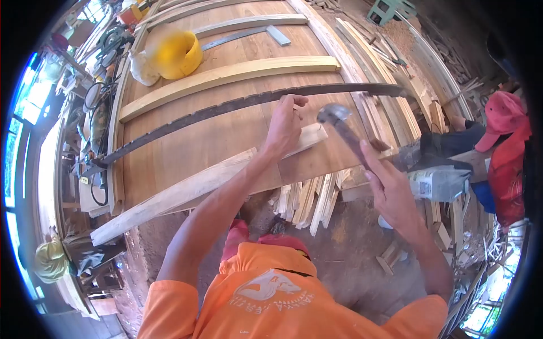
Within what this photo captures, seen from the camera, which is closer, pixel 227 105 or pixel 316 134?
pixel 227 105

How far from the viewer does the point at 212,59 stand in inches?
17.52

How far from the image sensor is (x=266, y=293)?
28.5 cm

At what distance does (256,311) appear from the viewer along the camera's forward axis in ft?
0.710

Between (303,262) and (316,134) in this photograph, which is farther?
(303,262)

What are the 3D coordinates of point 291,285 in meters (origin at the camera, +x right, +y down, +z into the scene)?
(0.044, 0.240, 0.342)

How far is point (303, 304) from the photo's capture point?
9.85 inches

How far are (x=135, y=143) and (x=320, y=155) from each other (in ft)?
1.539

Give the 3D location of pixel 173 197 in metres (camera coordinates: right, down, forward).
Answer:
(-0.224, 0.040, 0.350)

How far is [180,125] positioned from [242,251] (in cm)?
38.9

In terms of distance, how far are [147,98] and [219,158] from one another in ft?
1.010

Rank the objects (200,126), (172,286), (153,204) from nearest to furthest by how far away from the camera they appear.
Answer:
(172,286), (153,204), (200,126)

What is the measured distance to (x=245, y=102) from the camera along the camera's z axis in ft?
1.167

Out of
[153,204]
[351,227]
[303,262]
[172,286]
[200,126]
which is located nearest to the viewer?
[172,286]

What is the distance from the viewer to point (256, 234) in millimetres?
1493

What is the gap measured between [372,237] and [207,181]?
172.9 cm

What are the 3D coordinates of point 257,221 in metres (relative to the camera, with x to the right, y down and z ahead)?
(-0.119, 0.356, 1.475)

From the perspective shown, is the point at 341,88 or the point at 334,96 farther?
the point at 334,96

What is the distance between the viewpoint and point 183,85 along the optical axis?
1.285 ft

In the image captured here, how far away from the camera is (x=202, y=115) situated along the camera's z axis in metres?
0.350

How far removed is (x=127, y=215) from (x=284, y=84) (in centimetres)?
57.3

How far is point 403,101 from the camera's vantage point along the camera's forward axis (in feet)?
3.733

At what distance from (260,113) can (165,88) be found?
0.301 metres
